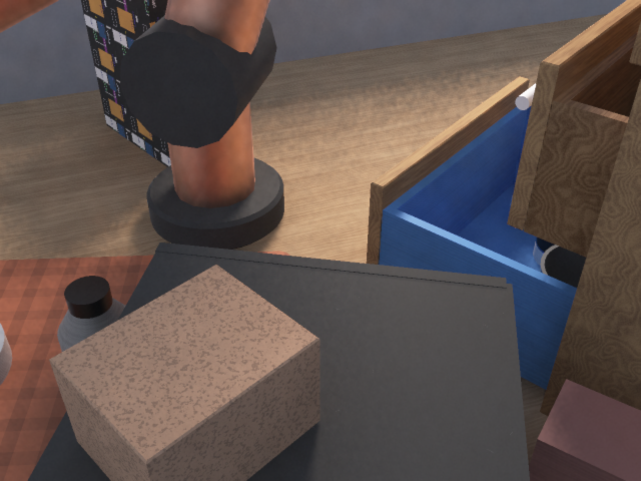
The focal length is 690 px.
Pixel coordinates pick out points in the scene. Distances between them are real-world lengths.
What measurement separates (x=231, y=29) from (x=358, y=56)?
0.532m

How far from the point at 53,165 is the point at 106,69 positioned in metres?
0.131

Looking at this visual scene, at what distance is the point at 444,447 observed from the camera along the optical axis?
12.54 inches

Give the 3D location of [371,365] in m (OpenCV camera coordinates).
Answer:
(0.026, 0.065, 0.358)

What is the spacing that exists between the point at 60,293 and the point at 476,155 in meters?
0.409

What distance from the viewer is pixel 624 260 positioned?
425 mm

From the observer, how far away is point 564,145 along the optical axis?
43.1 centimetres

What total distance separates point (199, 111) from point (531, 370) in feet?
1.150

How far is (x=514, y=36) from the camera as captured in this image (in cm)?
115.0

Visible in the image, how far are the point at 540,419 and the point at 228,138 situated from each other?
36.6cm

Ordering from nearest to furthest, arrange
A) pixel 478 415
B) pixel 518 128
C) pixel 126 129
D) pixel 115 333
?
pixel 115 333
pixel 478 415
pixel 518 128
pixel 126 129

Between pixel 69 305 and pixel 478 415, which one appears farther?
pixel 69 305

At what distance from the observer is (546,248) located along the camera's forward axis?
2.107 ft

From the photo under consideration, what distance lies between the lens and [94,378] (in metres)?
0.277

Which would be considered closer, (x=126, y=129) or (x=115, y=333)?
(x=115, y=333)

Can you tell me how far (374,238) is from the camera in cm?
58.2

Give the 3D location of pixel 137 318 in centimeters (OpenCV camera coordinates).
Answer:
(-8.1, 3.4, 30.5)

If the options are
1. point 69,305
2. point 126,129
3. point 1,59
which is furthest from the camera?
point 1,59

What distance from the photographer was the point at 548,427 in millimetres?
425

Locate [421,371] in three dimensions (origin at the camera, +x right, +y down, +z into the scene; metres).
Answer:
(0.052, 0.067, 0.355)

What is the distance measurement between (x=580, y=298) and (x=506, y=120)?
0.274 metres

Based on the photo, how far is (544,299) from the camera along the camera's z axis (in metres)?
0.499

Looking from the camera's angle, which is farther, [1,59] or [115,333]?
[1,59]
